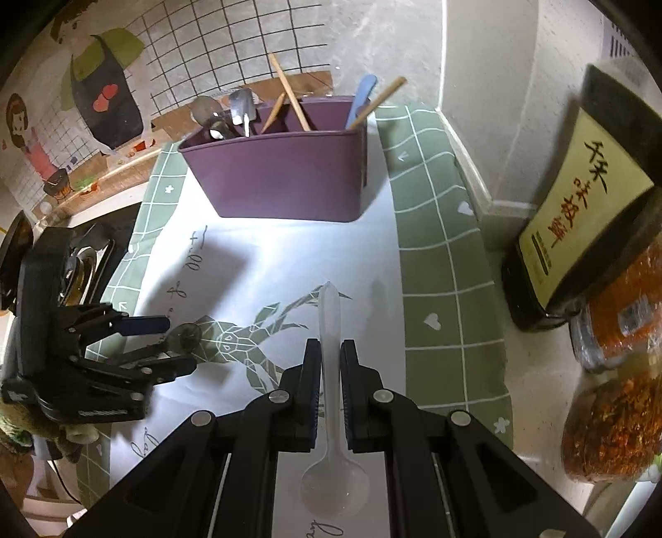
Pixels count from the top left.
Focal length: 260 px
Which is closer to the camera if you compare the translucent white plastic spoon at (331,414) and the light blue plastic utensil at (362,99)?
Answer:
Of the translucent white plastic spoon at (331,414) and the light blue plastic utensil at (362,99), nearest the camera position is the translucent white plastic spoon.
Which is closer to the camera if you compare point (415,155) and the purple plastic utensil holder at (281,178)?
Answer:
Of point (415,155) and the purple plastic utensil holder at (281,178), nearest the camera position is the purple plastic utensil holder at (281,178).
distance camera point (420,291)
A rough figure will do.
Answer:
From the viewpoint of this photo, point (420,291) is 21 cm away.
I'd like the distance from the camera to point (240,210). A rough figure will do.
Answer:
In camera coordinates, point (240,210) has a depth of 27 cm.
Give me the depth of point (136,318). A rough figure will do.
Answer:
Measured from the camera, point (136,318) is 19 cm away.
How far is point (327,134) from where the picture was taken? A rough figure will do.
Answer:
The camera is separated from point (327,134) by 17 cm.
